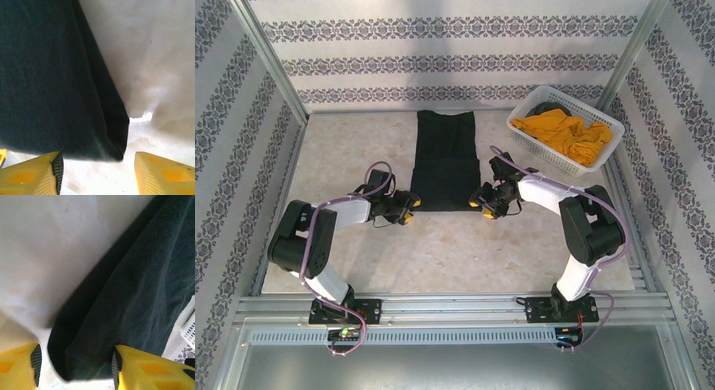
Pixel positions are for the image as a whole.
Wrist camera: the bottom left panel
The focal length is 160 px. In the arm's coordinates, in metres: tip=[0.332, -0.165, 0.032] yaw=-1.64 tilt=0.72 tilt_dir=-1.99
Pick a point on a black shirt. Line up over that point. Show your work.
Black shirt: at (143, 276)
Where the gripper would land: (76, 352)
Error right in the picture ≈ 0.049 m
Error up in the picture ≈ 0.033 m
Picture right, in the arm's axes = (cos(yaw), sin(yaw)) = (cos(-1.64), sin(-1.64)) = (-0.069, -0.998)
Picture up, in the arm's axes = (-sin(yaw), cos(yaw)) = (0.998, -0.069)
Move = error right × picture right + error up × picture up = 0.049 × (-0.069, -0.998) + 0.033 × (0.998, -0.069) = (0.030, -0.051) m
Target = tip + move = (0.332, -0.165) + (0.030, -0.051) = (0.362, -0.216) m
Length of the move = √(0.030² + (-0.051)²) = 0.059 m
Lined up before moving (within 0.02 m)? 0.059 ≥ 0.02, so no
